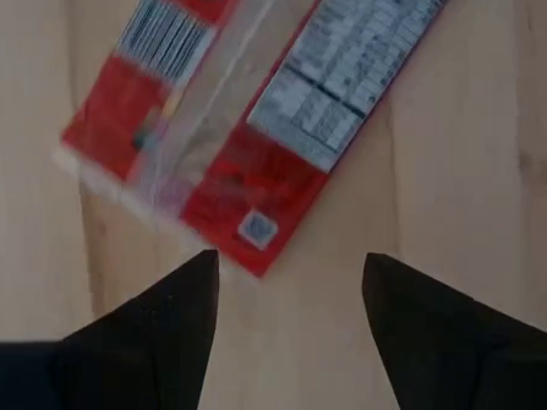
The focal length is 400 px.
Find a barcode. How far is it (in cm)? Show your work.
Location: (167, 38)
Edges: (147, 71), (182, 8)
Apparent span = √((182 − 147)² + (71 − 8)²) = 72 px
Actual span ≈ 2.9 cm
Depth = focal length × actual span / apparent span = 400 × 2.9 / 72 = 16.1 cm
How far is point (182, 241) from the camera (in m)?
0.180
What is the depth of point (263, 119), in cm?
16.2
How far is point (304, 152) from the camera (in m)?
0.161
